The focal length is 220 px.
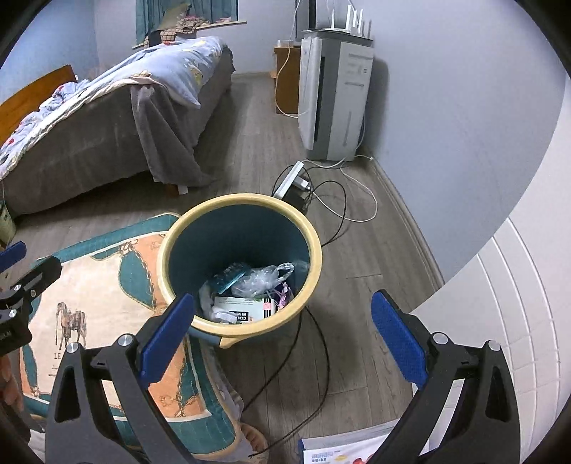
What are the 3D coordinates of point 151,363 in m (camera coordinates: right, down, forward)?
(-0.048, 0.048, 0.060)

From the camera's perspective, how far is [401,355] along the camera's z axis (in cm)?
7.2

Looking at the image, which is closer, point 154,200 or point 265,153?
point 154,200

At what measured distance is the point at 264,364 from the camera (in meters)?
0.442

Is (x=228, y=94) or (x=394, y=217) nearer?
(x=394, y=217)

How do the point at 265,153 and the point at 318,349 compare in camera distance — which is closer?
the point at 318,349

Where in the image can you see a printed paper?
(339, 450)

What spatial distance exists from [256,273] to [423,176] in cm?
56.8

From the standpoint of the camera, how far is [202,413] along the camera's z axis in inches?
8.05

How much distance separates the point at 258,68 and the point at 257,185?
258.1cm

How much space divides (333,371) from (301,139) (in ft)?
3.568

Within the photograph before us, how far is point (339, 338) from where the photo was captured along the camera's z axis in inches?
19.00

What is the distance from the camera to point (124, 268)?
323 mm

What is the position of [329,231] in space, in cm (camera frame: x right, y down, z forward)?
(15.4, -0.8, 70.4)

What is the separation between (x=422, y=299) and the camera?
0.535 meters

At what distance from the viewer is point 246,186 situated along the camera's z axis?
2.765ft

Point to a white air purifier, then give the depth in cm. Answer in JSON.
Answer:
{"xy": [334, 100], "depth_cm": 75.1}

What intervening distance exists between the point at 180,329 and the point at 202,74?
1.115 meters

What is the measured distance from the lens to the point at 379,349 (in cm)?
45.6

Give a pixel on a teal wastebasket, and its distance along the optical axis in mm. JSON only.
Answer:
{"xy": [238, 228], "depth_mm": 438}

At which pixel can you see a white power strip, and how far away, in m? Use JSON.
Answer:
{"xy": [291, 180], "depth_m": 0.757}
